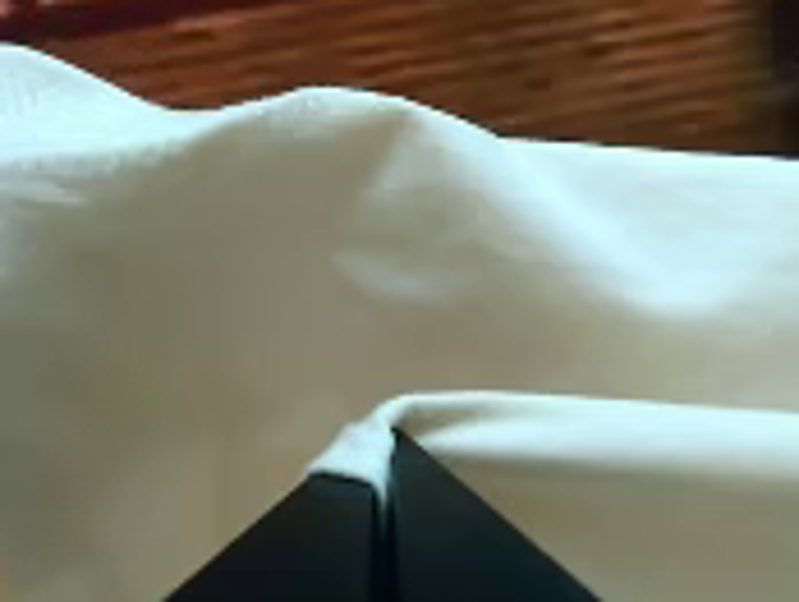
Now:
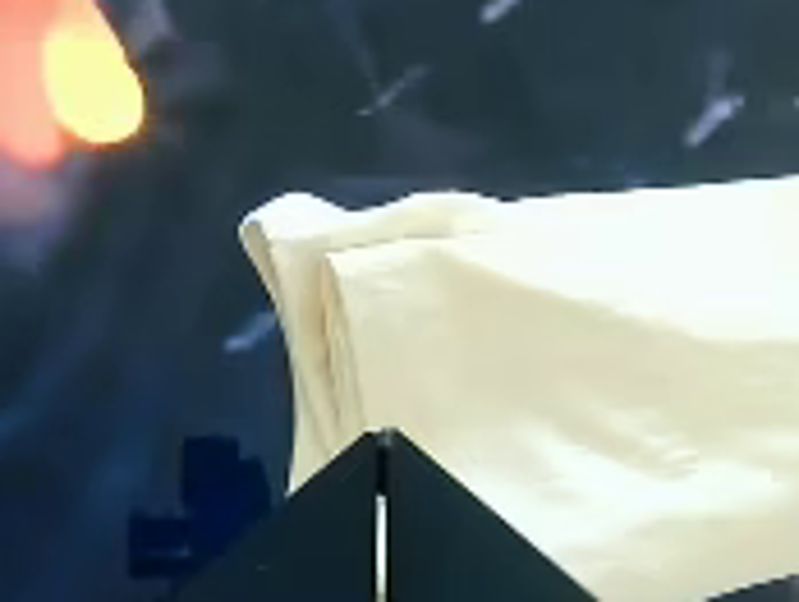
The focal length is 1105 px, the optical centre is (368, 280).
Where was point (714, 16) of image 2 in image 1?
out of view
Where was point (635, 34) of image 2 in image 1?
out of view
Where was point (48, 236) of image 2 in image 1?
out of view
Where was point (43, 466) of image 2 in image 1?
out of view
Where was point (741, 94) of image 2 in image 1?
out of view
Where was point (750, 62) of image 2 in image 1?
out of view
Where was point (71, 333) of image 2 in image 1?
out of view
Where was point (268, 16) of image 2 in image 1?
out of view
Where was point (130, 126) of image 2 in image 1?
out of view
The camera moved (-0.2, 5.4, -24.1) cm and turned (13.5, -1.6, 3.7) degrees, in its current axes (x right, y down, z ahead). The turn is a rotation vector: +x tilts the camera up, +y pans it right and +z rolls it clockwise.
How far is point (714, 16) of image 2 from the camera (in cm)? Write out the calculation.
In image 1: out of view, so can't triangulate
Depth: about 48.6 cm
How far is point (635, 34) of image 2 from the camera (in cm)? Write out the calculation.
In image 1: out of view, so can't triangulate
Depth: about 48.0 cm
